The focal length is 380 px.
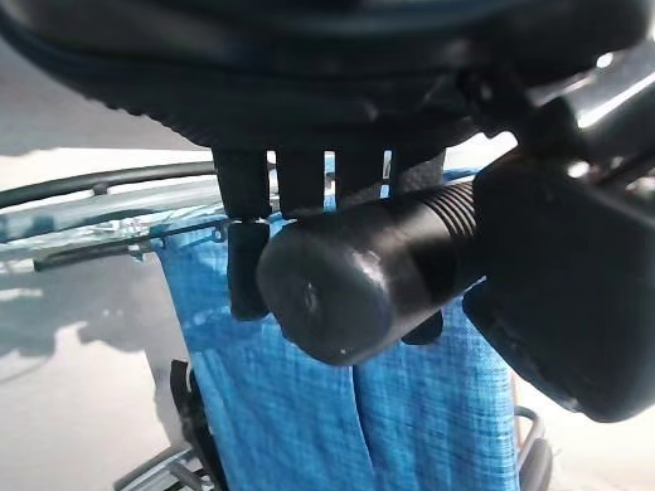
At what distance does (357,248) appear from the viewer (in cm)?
7.3

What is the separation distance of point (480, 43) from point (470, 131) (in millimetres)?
29

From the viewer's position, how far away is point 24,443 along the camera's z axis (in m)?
0.646

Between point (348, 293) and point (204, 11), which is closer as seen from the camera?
point (204, 11)

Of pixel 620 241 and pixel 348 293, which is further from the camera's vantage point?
pixel 348 293

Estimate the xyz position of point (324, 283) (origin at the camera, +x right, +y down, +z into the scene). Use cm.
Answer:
(-0.1, 0.8, 7.6)

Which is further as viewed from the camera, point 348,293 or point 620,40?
point 348,293

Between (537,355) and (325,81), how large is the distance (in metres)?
0.061

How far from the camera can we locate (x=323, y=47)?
0.057 metres

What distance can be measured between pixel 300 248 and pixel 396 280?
0.068 ft

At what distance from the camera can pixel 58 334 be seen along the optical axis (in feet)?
2.297

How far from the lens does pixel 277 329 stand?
0.252 meters

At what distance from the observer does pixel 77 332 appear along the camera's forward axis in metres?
0.720

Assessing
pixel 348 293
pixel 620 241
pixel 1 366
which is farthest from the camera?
pixel 1 366

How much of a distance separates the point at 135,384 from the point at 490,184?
88.2cm

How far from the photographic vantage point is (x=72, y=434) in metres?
0.697

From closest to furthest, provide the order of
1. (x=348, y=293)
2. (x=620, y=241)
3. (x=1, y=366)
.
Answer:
(x=620, y=241)
(x=348, y=293)
(x=1, y=366)

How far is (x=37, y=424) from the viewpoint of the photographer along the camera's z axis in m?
0.662

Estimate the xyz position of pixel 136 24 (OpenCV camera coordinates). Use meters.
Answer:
(-0.025, -0.028, 0.053)

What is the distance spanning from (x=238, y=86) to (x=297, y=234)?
0.097 ft

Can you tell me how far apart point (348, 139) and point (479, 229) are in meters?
0.033

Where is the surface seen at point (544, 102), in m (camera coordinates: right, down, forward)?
(0.031, -0.020, 0.056)

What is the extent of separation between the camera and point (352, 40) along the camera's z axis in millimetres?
56
